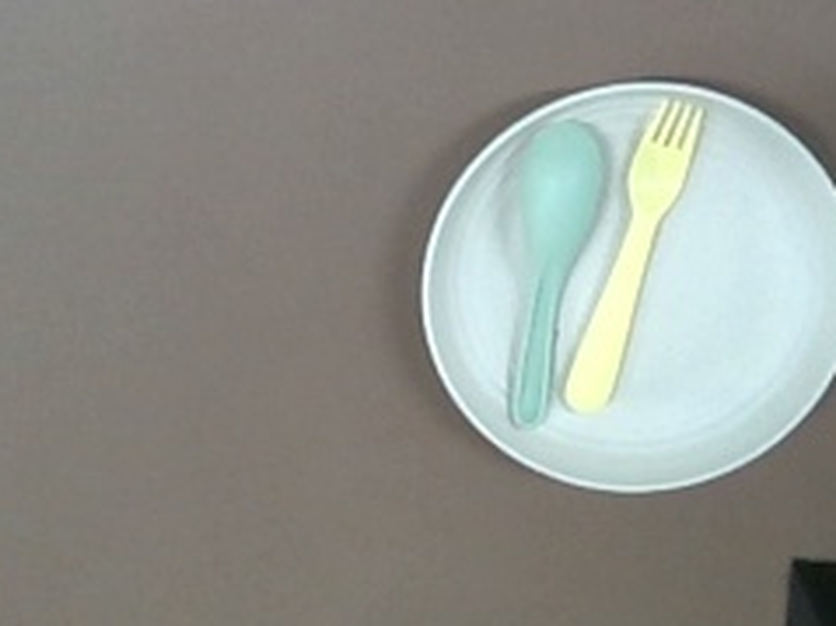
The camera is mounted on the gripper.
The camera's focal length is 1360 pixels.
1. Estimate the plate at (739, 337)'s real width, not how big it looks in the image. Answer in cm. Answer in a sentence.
The plate at (739, 337) is roughly 20.1 centimeters across.
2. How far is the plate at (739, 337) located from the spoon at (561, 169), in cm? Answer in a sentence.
The actual distance between the plate at (739, 337) and the spoon at (561, 169) is close to 12.4 centimeters.
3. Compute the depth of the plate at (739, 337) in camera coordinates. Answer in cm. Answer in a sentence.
Measured from the camera, the plate at (739, 337) is 64.5 centimeters away.
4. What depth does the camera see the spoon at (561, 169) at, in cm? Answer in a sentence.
Along the camera's viewing axis, the spoon at (561, 169) is 61.0 centimeters out.
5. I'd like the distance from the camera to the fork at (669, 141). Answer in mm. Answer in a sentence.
The estimated depth of the fork at (669, 141) from the camera is 619 millimeters.
